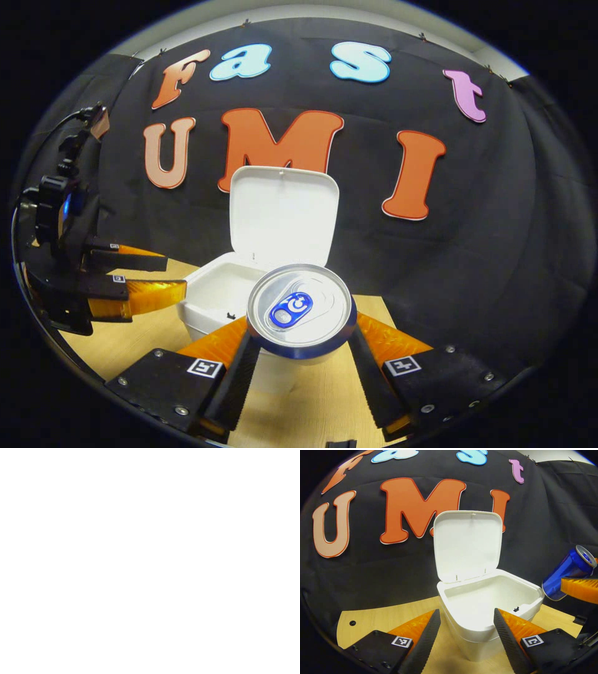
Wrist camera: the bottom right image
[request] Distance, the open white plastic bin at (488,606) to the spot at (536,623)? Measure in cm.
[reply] The distance of the open white plastic bin at (488,606) from the spot at (536,623) is about 23 cm.
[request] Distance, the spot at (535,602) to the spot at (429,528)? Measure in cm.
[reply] The distance of the spot at (535,602) from the spot at (429,528) is about 47 cm.
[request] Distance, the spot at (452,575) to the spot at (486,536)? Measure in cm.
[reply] The distance of the spot at (452,575) from the spot at (486,536) is about 15 cm.
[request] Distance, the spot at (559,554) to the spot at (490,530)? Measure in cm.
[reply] The distance of the spot at (559,554) from the spot at (490,530) is about 69 cm.
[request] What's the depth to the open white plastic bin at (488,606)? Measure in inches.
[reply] The distance from the camera to the open white plastic bin at (488,606) is 14 in.
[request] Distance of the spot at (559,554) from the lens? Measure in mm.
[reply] The range from the camera to the spot at (559,554) is 536 mm.
